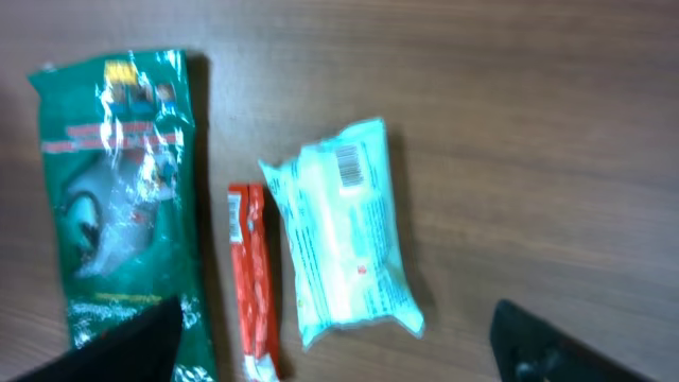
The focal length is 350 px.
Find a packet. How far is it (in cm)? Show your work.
Position in the image: (331, 185)
Edges: (321, 141), (358, 324)
Size in pixels = √((358 - 321)² + (324 - 141)²) = 187 px
Real size ≈ 10.9 cm
Distance from the camera = focal length × real size / size in pixels = 350 × 10.9 / 187 = 20.4 cm
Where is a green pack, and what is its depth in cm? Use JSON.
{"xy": [117, 117], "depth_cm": 23.8}
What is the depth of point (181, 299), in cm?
24.2
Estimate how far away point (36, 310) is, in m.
0.30
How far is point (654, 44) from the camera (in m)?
0.18
